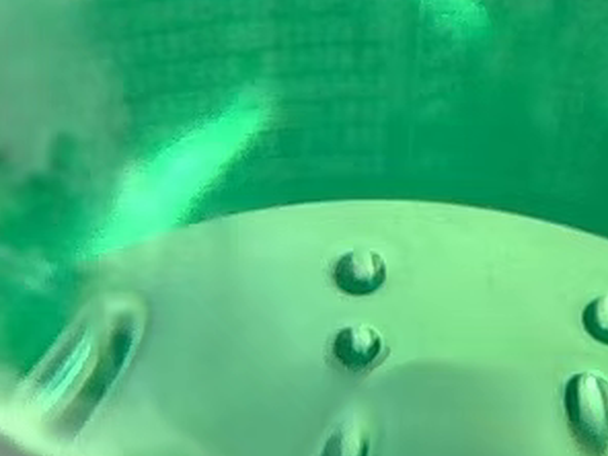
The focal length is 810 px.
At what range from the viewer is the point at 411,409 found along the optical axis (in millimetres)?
125

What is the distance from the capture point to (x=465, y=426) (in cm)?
12.2

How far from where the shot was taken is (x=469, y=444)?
12.0 centimetres

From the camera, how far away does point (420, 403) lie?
125mm
